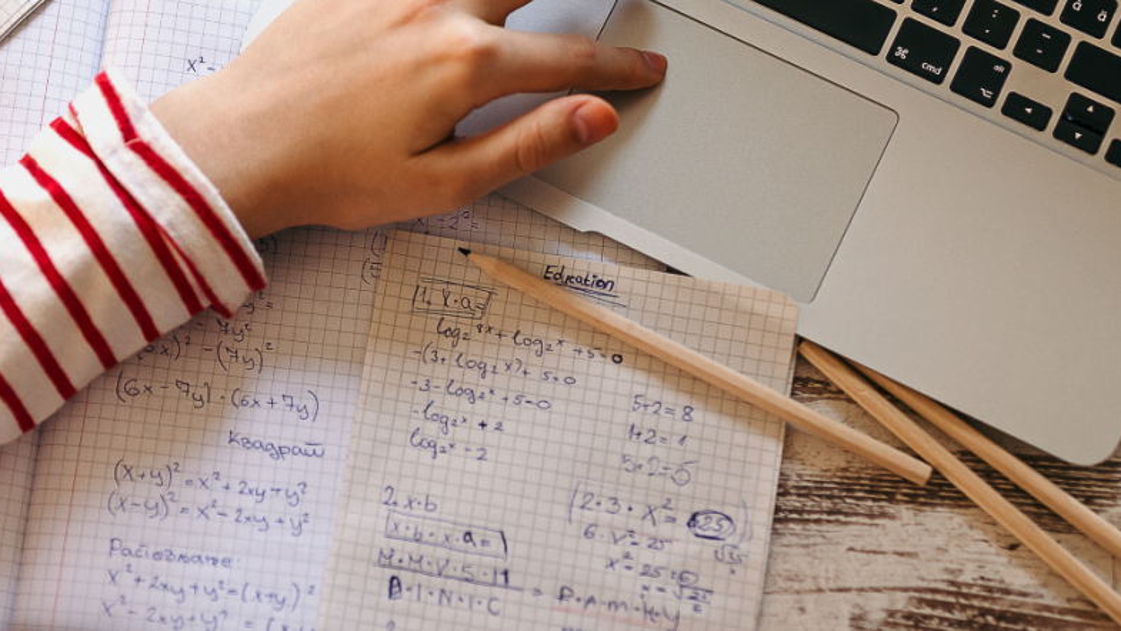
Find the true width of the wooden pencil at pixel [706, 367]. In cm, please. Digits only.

0.6

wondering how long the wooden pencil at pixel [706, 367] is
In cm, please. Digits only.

16.8

